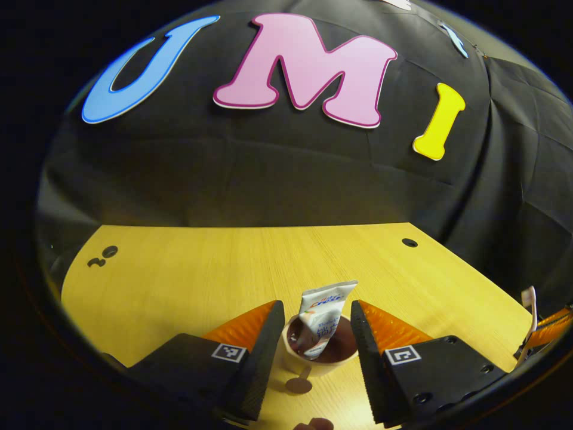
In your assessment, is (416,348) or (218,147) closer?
(416,348)

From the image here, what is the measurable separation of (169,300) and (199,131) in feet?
1.124

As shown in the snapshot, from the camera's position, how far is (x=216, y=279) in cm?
31.2

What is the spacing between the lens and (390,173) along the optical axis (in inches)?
17.46

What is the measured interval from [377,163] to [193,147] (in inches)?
16.63

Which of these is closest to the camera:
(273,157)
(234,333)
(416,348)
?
(416,348)

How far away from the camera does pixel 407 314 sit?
244 mm

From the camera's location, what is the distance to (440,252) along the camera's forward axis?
43.1 cm

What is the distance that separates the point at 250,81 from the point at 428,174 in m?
0.559

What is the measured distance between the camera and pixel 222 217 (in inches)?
17.89

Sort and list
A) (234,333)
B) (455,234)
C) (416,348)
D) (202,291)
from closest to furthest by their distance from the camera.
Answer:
(416,348), (234,333), (202,291), (455,234)

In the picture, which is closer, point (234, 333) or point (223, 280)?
point (234, 333)

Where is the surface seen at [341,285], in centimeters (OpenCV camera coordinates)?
(4.2, 6.3, 13.6)

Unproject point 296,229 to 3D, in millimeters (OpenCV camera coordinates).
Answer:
(27, 44, 500)

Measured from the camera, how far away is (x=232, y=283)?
308mm

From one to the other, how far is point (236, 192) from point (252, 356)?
0.385 m

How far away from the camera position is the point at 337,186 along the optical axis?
0.450 meters

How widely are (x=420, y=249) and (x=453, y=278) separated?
14.4cm

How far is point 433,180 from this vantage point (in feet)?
1.574

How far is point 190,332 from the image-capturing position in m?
0.199

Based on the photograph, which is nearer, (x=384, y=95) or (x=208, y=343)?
(x=208, y=343)

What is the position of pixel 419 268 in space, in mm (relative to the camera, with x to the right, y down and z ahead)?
(319, 149, 365)

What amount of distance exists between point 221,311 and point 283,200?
1.000ft
